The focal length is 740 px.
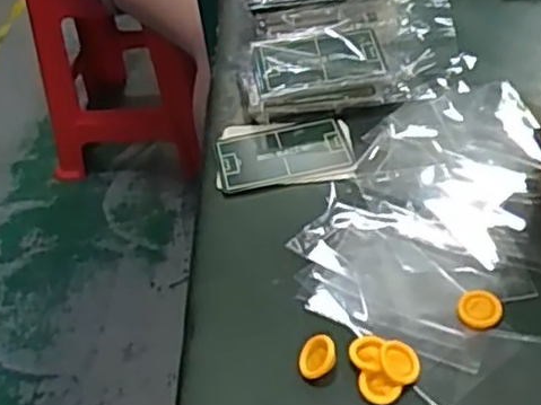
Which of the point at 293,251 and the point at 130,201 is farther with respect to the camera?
the point at 130,201

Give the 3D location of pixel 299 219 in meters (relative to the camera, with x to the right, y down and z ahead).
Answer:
(0.017, 0.009, 0.423)

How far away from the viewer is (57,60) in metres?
1.58

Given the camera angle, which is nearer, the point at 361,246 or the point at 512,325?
the point at 512,325

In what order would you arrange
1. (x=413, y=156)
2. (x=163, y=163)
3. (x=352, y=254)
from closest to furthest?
1. (x=352, y=254)
2. (x=413, y=156)
3. (x=163, y=163)

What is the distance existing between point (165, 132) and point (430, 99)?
47.42 inches

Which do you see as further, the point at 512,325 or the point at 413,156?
the point at 413,156

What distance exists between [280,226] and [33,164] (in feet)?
4.73

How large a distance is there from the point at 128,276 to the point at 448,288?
1.15m

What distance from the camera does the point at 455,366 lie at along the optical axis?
1.137ft

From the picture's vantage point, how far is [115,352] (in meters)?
1.33

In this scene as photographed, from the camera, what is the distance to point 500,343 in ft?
1.16

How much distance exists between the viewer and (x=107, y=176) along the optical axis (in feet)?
5.55

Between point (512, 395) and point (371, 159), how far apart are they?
0.555 feet

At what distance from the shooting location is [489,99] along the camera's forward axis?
49.3cm

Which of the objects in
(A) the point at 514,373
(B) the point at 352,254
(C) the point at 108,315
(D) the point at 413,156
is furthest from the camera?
(C) the point at 108,315

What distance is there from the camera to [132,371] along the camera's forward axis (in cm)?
130.0

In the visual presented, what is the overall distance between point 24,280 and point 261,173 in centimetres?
115.2

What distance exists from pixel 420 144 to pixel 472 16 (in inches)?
7.42

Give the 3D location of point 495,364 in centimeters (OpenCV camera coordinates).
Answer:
(10.4, 7.5, 34.5)

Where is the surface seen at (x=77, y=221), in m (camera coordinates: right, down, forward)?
(-0.408, 0.039, 1.571)

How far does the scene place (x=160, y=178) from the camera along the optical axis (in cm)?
166.2

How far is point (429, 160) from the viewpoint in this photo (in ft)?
1.43
